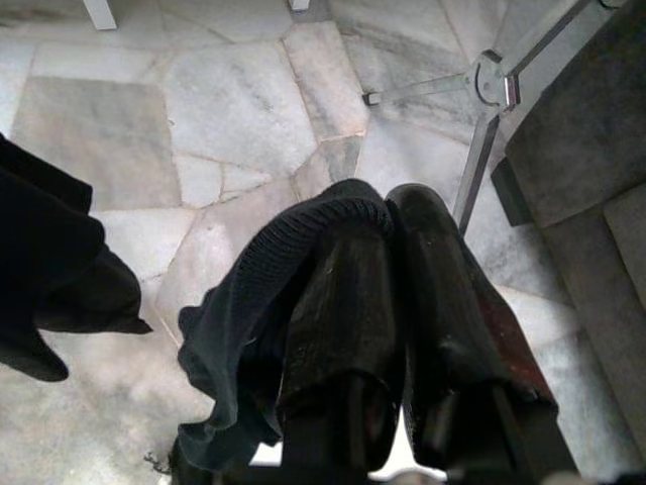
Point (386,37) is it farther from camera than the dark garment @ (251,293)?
yes
